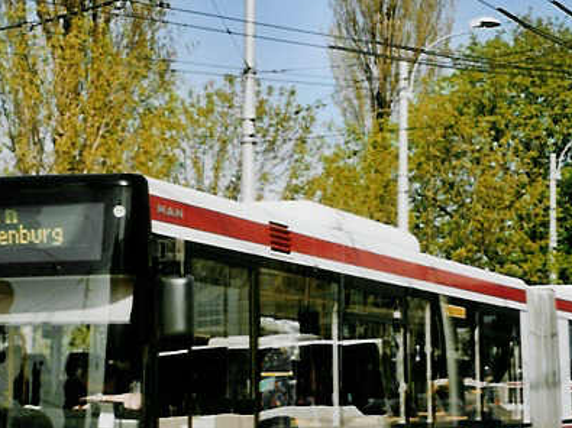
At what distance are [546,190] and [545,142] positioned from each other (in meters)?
2.04

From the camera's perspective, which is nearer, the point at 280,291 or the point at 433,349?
the point at 280,291

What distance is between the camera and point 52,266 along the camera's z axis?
8.14m

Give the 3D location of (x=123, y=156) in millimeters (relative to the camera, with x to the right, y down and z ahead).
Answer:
(-2630, -926, 23560)

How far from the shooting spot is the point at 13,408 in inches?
316

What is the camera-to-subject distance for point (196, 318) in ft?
29.1

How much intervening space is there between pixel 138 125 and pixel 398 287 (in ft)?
40.6

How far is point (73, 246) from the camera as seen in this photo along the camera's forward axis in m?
8.17

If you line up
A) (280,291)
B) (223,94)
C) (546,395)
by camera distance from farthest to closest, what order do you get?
1. (223,94)
2. (546,395)
3. (280,291)

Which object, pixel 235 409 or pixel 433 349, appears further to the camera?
pixel 433 349

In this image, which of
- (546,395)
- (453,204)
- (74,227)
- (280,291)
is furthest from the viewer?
(453,204)

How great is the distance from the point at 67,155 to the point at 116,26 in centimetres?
390

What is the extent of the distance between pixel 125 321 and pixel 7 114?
15805 mm

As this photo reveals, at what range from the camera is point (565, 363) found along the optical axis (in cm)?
1762

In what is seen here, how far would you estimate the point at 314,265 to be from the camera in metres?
10.7

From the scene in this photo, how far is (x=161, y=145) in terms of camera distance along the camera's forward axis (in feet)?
79.6

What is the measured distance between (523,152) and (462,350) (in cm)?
2719

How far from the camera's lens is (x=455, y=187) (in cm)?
3432

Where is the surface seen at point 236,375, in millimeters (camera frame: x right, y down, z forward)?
(-315, 1034, 9266)

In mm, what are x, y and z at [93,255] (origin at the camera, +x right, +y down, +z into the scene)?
(-1079, 231, 8119)

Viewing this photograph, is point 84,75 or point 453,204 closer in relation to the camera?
point 84,75

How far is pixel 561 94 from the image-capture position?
4104 centimetres

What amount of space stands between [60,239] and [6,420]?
1.06 meters
